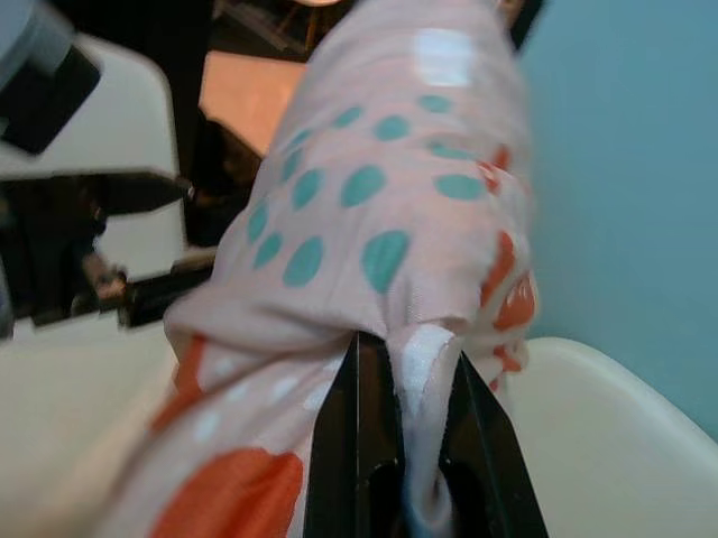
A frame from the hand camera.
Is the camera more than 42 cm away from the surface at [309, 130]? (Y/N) N.
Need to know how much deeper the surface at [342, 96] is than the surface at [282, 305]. About 7.1 cm.
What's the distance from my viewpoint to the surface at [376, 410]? About 7.2 cm.
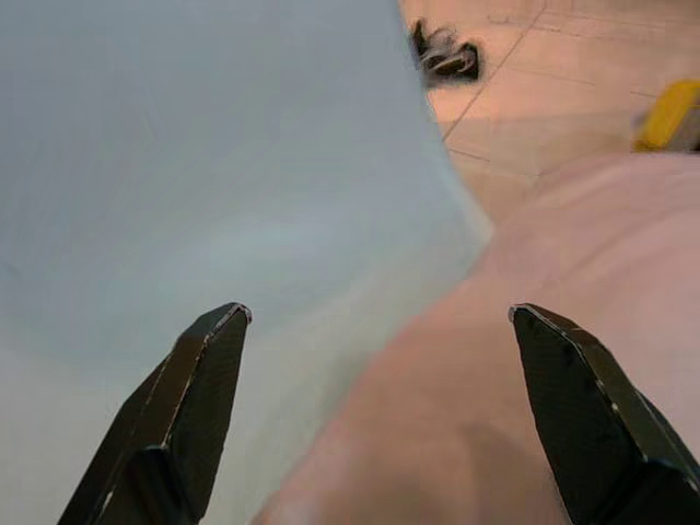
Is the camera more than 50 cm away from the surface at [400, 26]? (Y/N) N.
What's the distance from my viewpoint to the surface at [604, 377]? About 7.7 cm.
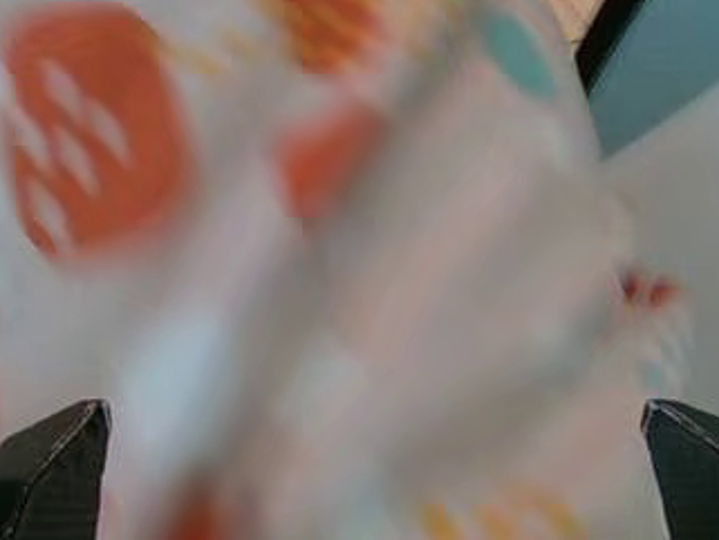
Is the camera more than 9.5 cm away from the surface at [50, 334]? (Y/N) Y.
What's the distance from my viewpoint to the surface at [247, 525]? About 16.0 cm.
